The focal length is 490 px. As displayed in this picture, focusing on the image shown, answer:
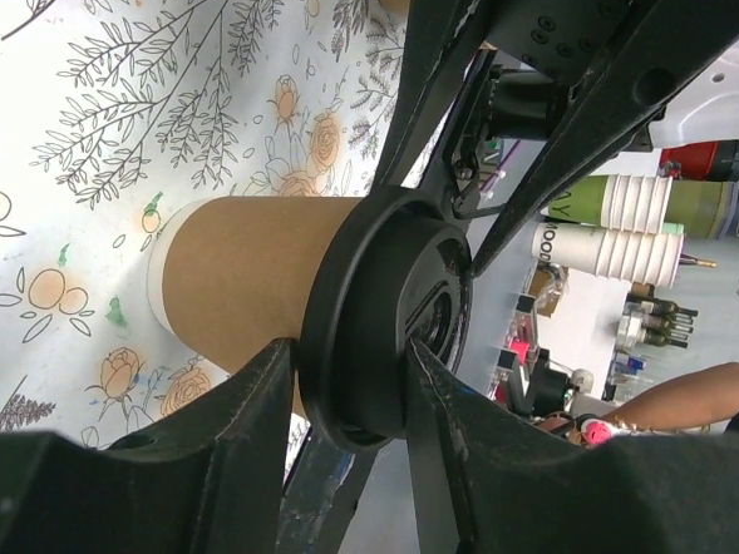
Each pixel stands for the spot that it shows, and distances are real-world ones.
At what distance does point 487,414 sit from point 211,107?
16.3cm

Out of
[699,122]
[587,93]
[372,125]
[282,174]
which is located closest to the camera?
[587,93]

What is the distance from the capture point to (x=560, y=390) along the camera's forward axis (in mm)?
1046

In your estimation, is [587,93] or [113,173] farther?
[113,173]

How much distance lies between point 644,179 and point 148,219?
76.4cm

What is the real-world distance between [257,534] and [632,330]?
2.496 metres

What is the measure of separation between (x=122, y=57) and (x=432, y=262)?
4.72 inches

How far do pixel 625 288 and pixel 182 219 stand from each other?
2.466 metres

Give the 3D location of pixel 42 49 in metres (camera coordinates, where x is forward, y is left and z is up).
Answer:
(0.135, 0.092, 0.064)

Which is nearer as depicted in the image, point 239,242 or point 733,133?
point 239,242

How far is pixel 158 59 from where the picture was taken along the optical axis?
168 mm

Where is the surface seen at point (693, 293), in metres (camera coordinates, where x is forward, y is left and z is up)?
(2.311, -1.496, -0.079)

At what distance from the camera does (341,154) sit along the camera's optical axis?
281 mm

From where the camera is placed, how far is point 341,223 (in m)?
0.147

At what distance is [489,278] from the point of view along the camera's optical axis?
645mm

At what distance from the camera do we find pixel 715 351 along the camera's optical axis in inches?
89.33

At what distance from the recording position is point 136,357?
0.184 meters

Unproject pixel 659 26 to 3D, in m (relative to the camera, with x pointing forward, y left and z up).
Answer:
(0.116, -0.067, 0.058)

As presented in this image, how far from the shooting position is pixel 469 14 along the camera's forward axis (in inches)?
5.94

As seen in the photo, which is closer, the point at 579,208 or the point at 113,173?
the point at 113,173

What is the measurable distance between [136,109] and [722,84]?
38.1 centimetres

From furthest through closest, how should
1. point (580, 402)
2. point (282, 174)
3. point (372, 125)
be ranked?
point (580, 402), point (372, 125), point (282, 174)

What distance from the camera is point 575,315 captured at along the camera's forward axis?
2267mm
